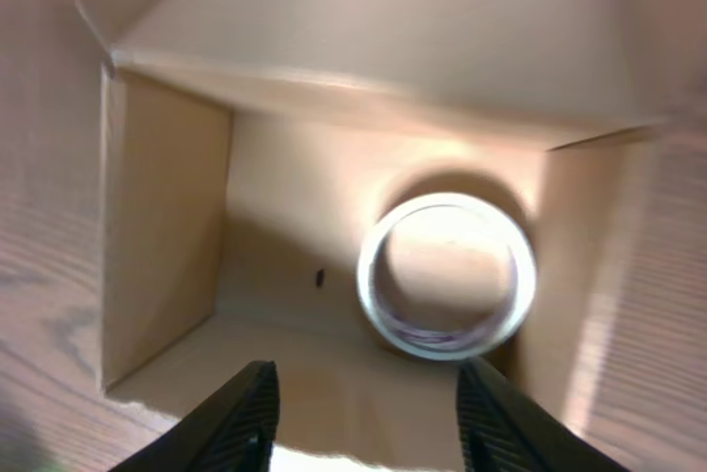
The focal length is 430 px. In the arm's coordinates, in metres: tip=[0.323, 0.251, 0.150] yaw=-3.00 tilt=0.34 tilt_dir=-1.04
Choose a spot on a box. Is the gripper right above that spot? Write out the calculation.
Box: pixel (229, 205)
Where the gripper would land: (401, 263)
Offset right in the picture ≈ -0.106 m
Offset up in the picture ≈ 0.033 m
Picture right, in the arm's axes = (cos(yaw), sin(yaw)) = (cos(-3.00), sin(-3.00)) = (-0.990, -0.141)
Picture up, in the arm's axes = (-sin(yaw), cos(yaw)) = (0.141, -0.990)
Move = offset right × picture right + offset up × picture up = -0.106 × (-0.990, -0.141) + 0.033 × (0.141, -0.990) = (0.110, -0.018) m
Target = tip + move = (0.323, 0.251) + (0.110, -0.018) = (0.433, 0.233) m
Distance to move = √(0.110² + (-0.018)²) = 0.111 m
Lined up (within 0.02 m)? 0.111 ≥ 0.02, so no
